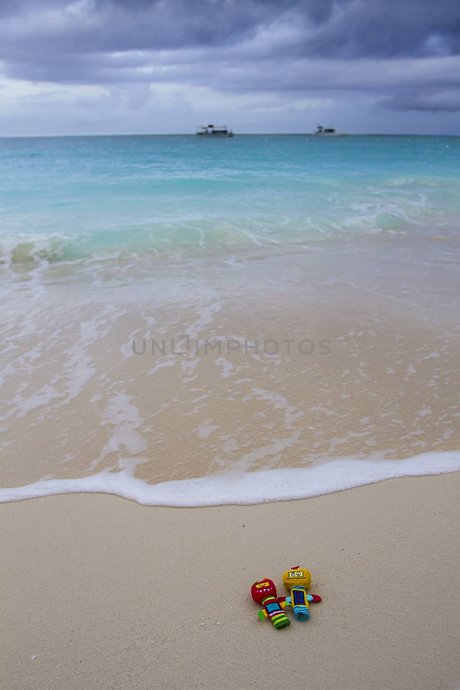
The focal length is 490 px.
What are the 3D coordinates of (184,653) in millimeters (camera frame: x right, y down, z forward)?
(-193, 1304, 2078)

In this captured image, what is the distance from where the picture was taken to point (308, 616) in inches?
87.0

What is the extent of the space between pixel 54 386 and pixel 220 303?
2.81m

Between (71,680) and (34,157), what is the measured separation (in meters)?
48.2

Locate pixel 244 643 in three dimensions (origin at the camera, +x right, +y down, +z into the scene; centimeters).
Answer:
(6, 129, 212)

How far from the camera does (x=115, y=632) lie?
219 cm

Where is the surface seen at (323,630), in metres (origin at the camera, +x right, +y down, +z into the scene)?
(0.41, 1.26, 2.16)

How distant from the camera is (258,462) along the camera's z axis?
3.46m

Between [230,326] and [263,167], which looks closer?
[230,326]

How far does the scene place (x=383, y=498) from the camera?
3.06 metres

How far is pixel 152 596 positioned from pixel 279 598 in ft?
1.99

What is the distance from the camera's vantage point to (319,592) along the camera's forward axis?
92.4 inches

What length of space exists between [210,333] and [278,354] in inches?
38.1

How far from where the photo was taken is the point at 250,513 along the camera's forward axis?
9.71 feet

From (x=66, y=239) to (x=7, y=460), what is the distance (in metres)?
8.44

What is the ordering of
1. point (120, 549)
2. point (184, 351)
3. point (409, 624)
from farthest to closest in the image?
point (184, 351) → point (120, 549) → point (409, 624)

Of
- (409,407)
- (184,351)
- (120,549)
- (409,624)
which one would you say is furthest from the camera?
(184,351)

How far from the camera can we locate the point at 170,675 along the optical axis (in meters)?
2.00

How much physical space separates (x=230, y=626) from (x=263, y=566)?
0.39 metres

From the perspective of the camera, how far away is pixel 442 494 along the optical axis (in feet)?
10.2

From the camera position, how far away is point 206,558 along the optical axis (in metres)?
2.60

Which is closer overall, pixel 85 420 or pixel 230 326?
pixel 85 420
